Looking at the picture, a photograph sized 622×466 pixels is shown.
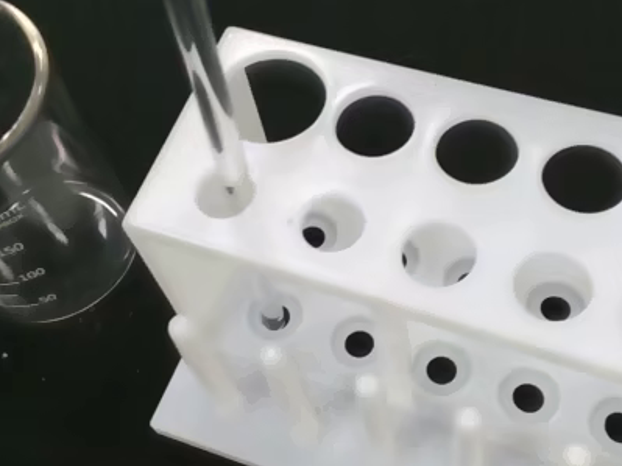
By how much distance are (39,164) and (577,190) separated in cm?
14.9

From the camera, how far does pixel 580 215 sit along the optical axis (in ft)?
0.763

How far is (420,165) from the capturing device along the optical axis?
0.246 meters

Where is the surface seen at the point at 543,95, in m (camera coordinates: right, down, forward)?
(0.088, -0.052, 0.358)

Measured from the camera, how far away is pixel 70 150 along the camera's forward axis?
0.937 feet

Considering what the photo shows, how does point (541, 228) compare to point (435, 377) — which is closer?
point (541, 228)

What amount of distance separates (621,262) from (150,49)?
234 mm

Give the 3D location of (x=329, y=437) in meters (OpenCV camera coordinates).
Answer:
(0.006, 0.064, 0.299)

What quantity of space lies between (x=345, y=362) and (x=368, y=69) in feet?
0.329

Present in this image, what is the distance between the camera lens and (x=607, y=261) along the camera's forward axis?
0.226 m

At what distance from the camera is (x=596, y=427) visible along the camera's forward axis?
29.1cm

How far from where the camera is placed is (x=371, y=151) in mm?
264

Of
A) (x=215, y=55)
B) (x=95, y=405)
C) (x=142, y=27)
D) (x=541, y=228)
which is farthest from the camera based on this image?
(x=142, y=27)

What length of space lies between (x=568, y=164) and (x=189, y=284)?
4.44 inches

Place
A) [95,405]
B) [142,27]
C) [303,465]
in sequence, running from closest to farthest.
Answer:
[303,465] < [95,405] < [142,27]

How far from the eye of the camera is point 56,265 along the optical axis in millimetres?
308

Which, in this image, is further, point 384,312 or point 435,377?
point 435,377

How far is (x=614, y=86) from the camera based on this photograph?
1.168 ft

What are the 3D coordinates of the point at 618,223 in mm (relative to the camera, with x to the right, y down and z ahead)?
(75, -2, 231)

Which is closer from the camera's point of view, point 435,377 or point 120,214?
point 435,377

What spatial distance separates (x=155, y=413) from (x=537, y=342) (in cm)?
14.6

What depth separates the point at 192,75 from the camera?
209 millimetres

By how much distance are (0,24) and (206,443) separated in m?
0.143
